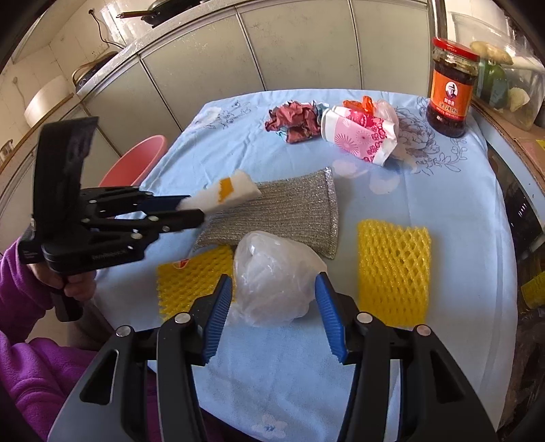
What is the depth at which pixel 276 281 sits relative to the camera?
0.12 metres

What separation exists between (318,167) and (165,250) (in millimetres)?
191

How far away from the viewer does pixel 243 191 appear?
0.18 m

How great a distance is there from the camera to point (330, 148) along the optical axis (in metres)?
0.23

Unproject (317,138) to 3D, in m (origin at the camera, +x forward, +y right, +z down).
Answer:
(0.246, 0.057, -0.109)

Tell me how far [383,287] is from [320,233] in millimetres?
69

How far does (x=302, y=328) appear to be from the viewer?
136 mm

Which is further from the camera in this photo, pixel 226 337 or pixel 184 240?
pixel 184 240

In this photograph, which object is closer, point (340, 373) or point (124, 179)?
point (340, 373)

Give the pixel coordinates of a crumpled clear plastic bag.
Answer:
(273, 282)

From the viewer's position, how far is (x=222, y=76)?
620 millimetres

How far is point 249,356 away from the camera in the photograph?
0.13 metres

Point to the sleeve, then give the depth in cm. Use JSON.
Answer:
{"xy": [232, 192], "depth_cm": 18.5}

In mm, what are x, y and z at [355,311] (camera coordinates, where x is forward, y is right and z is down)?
(81, 36, 39)

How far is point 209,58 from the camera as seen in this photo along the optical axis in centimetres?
55.3

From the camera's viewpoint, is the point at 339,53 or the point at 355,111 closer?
the point at 355,111

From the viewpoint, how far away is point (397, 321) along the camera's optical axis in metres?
0.11

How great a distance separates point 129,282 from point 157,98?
2.581 ft

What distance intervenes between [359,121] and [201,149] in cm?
23.4
